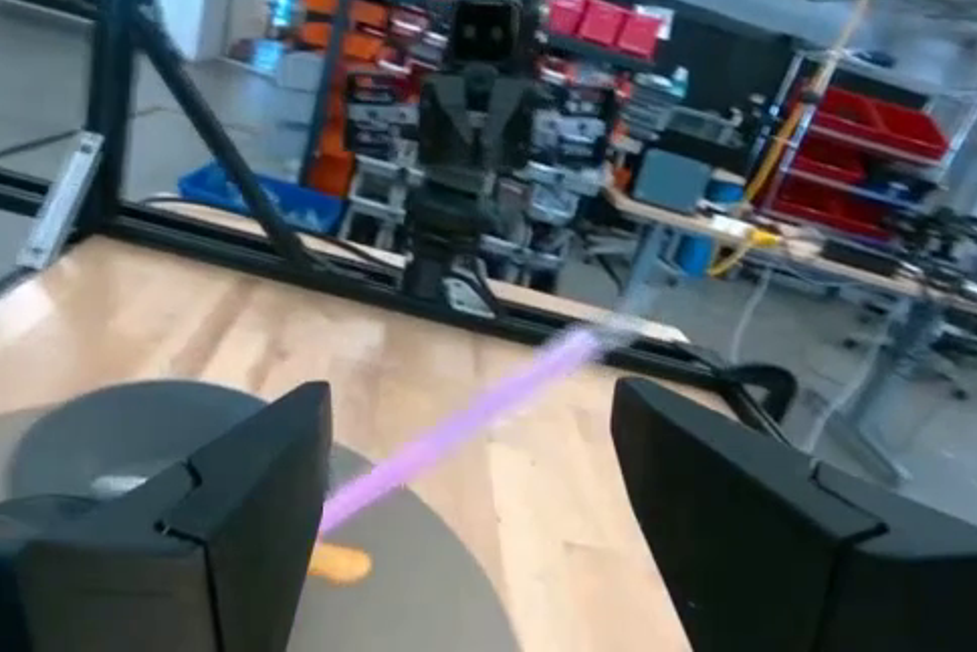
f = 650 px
- Left or right of the gripper: the pink straw?
= right
- How far in the gripper's pointing direction does the pink straw lie beyond the fingertips in cm? Just the number.
= 4.8
